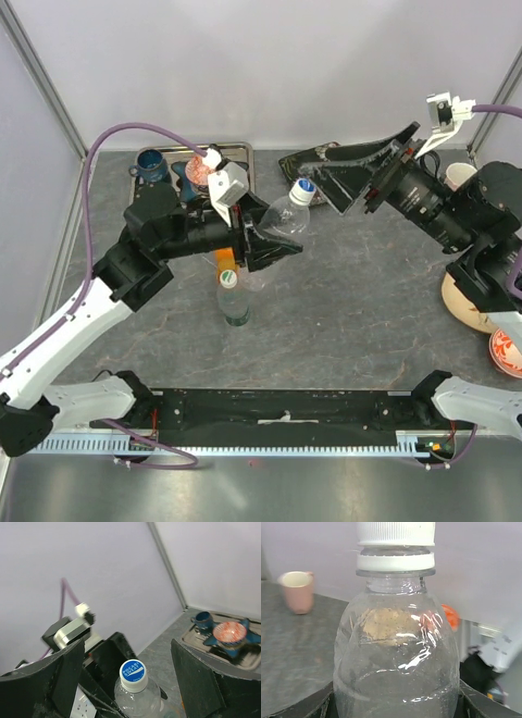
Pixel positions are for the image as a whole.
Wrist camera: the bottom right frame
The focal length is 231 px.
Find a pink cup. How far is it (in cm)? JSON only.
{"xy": [298, 591], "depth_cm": 64.9}
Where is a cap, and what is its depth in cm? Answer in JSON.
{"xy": [395, 525], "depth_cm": 7.6}
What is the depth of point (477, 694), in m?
0.10
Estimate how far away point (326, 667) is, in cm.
61.3
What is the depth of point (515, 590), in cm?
71.7
